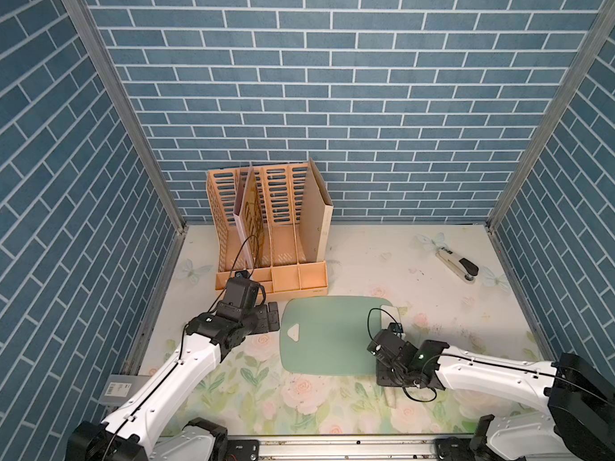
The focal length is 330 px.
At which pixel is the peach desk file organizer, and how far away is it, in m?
(273, 225), 1.206 m
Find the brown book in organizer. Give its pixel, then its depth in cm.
(248, 207), 90.1 cm
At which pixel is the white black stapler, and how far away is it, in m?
(467, 270), 1.052 m
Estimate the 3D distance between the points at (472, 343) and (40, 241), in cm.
106.4
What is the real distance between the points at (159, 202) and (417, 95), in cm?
90.1
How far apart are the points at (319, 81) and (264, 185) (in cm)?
35.3
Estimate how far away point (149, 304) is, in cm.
106.6
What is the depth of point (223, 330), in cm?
56.9
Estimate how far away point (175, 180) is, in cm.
112.2
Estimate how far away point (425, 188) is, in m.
1.15
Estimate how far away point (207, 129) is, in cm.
98.1
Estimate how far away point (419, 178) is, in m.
1.12
